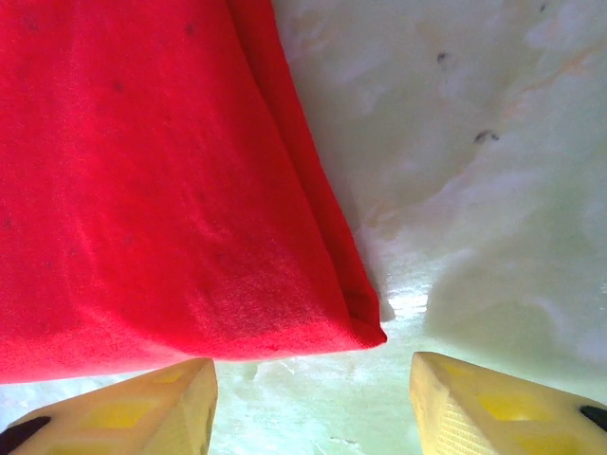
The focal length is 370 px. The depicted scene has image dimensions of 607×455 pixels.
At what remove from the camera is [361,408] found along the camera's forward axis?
0.402 ft

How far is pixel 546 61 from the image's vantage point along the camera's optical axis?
70mm

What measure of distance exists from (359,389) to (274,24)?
109 mm

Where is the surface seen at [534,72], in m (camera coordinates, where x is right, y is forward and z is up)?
(0.044, 0.071, 0.030)

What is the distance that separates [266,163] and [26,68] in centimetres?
8.6

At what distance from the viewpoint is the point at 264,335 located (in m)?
0.112

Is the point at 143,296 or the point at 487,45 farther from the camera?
the point at 143,296

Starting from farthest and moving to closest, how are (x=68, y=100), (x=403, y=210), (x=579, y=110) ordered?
(x=68, y=100)
(x=403, y=210)
(x=579, y=110)

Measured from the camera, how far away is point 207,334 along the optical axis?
0.118 metres

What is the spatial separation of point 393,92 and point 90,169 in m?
0.101

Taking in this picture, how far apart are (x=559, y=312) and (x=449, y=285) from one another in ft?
0.081

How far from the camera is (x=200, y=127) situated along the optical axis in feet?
0.322

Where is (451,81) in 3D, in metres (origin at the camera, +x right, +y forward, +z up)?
(0.031, 0.078, 0.031)

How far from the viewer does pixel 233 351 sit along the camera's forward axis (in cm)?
11.8

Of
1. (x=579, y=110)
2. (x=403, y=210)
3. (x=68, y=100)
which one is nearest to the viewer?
(x=579, y=110)

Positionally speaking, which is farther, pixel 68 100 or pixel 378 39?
pixel 68 100

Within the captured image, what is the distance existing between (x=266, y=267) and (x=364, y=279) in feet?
0.091

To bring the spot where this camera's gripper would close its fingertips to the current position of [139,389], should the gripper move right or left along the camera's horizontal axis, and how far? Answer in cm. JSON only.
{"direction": "left", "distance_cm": 3.5}

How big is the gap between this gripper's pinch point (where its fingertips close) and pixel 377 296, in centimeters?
2.8

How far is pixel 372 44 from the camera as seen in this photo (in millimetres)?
81

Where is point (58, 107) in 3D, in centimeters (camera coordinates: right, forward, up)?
(-8.1, 11.9, 3.9)

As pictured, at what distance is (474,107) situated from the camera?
0.078m

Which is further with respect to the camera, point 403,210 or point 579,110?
point 403,210

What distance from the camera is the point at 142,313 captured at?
131mm

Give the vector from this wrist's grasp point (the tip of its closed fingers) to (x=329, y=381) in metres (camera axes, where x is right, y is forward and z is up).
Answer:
(0.006, 0.031, -0.015)

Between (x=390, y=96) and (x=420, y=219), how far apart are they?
0.030m

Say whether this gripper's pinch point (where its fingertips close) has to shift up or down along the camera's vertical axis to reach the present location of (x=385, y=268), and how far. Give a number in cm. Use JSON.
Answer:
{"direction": "up", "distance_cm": 2.5}
